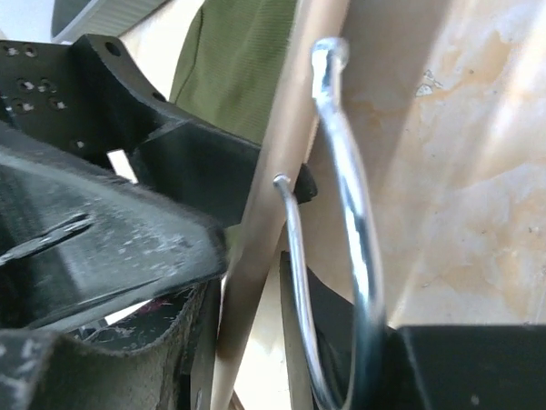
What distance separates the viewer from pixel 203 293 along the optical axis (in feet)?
0.34

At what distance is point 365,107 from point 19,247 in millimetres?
158

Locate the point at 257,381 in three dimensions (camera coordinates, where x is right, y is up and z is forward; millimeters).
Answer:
(-9, -103, 228)

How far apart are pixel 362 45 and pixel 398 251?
10.7 cm

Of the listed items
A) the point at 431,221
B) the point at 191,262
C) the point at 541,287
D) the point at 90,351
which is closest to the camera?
the point at 90,351

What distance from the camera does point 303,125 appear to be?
11.3 cm

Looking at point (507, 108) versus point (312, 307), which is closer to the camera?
point (312, 307)

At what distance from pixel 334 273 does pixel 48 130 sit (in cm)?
14.2

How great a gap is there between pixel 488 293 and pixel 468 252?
0.02 m

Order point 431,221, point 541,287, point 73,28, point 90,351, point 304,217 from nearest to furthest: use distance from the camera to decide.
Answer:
point 90,351 → point 541,287 → point 431,221 → point 304,217 → point 73,28

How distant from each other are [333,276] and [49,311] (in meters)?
0.13

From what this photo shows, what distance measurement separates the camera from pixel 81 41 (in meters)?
0.17

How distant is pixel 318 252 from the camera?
0.21 meters

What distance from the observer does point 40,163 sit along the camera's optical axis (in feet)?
0.31

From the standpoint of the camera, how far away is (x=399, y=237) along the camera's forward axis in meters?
0.17

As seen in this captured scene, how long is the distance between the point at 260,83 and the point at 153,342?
0.712ft

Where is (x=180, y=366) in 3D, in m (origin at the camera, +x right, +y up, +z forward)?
(-0.017, -0.029, 0.071)

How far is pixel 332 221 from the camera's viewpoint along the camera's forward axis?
203 mm

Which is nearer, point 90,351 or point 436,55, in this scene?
point 90,351

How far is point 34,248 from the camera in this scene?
0.339 ft

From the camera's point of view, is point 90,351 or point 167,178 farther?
point 167,178

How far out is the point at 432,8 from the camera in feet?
0.57

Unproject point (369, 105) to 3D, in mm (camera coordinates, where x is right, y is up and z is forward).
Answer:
(47, 49, 194)
